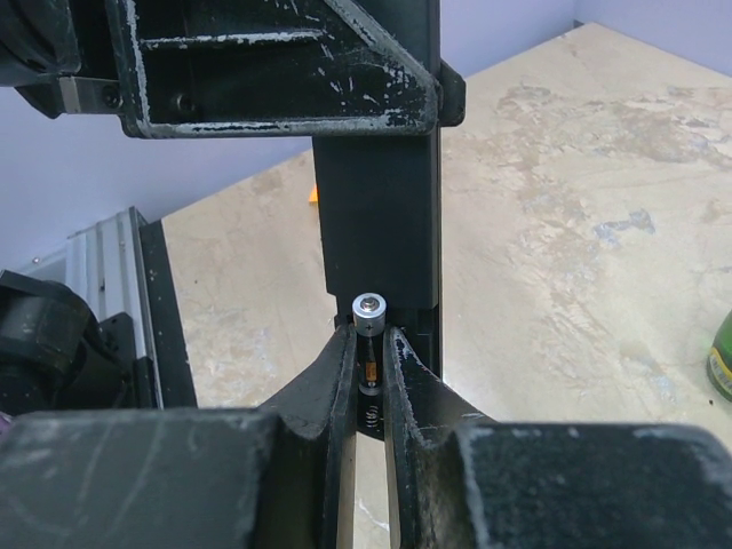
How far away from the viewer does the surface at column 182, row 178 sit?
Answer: about 61.3 centimeters
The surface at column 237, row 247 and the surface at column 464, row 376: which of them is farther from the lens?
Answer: the surface at column 237, row 247
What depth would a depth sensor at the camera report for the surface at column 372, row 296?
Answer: about 13.4 centimeters
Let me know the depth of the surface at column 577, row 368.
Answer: about 35.6 centimeters
